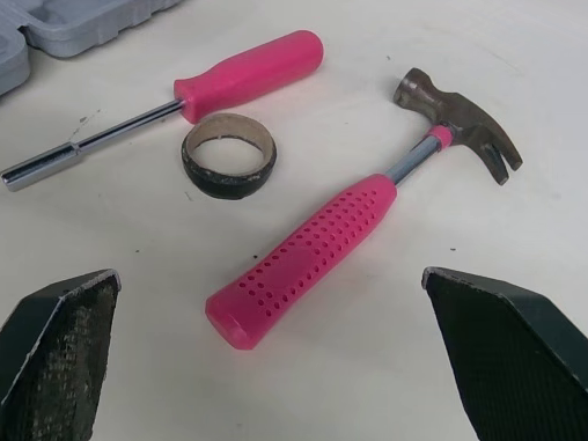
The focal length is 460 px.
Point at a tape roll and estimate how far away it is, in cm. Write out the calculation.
Pixel: (219, 126)
Edge pixels: (197, 187), (260, 124)
Apparent span = √((260 - 197)² + (187 - 124)²) = 89 px
Actual span ≈ 4.2 cm
Depth = focal length × actual span / apparent span = 460 × 4.2 / 89 = 21.7 cm
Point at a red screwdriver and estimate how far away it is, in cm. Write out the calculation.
Pixel: (265, 68)
Edge pixels: (4, 180), (322, 44)
Apparent span = √((322 - 4)² + (180 - 44)²) = 346 px
Actual span ≈ 16.9 cm
Depth = focal length × actual span / apparent span = 460 × 16.9 / 346 = 22.5 cm
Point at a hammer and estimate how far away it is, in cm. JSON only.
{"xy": [249, 306], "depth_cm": 15.8}
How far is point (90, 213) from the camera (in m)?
0.188
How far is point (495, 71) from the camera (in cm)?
25.2
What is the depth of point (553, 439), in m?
0.062
